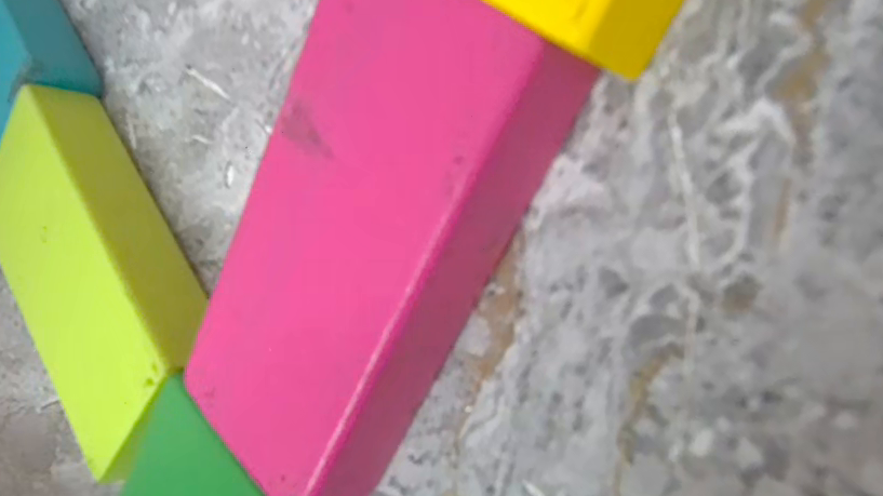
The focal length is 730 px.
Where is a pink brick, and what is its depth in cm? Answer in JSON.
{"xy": [429, 112], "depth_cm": 7.4}
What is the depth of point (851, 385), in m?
0.07
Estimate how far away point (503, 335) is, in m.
0.09
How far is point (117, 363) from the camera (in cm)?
11.4
